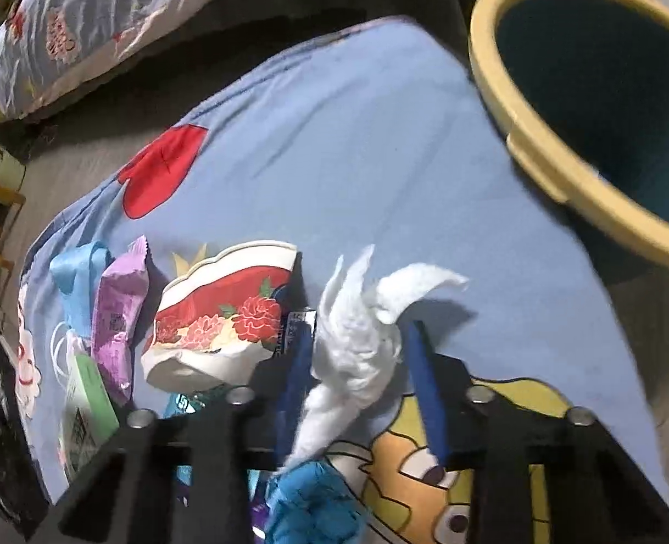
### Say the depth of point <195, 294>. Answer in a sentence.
Point <195, 294> appears at a camera distance of 0.169 m.

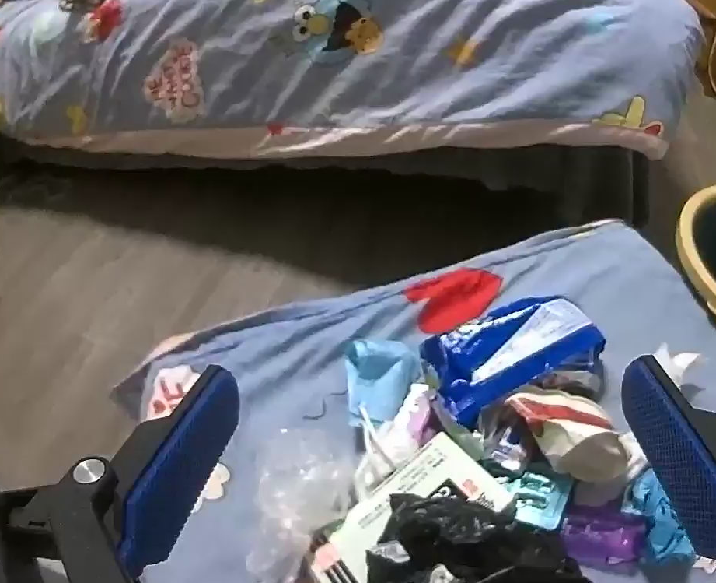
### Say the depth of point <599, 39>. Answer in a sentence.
Point <599, 39> appears at a camera distance of 0.428 m.

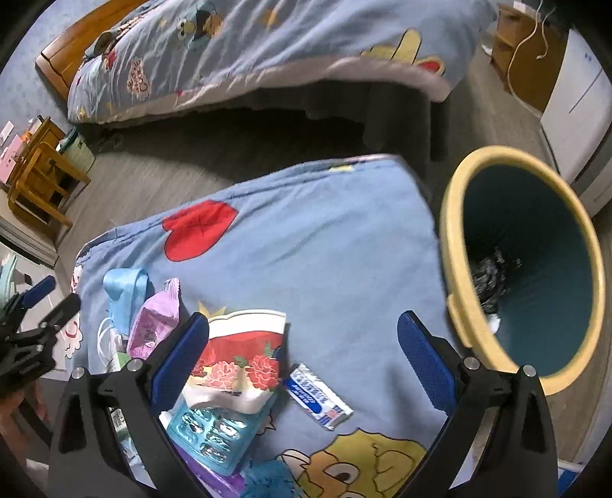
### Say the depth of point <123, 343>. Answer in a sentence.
Point <123, 343> appears at a camera distance of 0.174 m.

